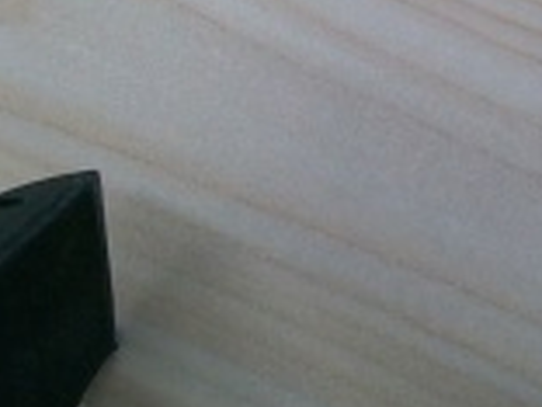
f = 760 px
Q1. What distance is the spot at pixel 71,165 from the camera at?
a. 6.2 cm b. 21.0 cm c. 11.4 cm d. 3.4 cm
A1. c

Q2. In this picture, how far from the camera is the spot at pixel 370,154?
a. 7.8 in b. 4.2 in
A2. b

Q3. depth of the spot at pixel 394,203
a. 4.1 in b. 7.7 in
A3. a

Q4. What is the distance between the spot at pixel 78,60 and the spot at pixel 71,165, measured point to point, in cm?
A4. 1.8 cm

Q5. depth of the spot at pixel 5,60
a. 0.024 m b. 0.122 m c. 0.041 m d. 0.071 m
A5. b

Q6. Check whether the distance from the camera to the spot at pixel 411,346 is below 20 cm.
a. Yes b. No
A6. a

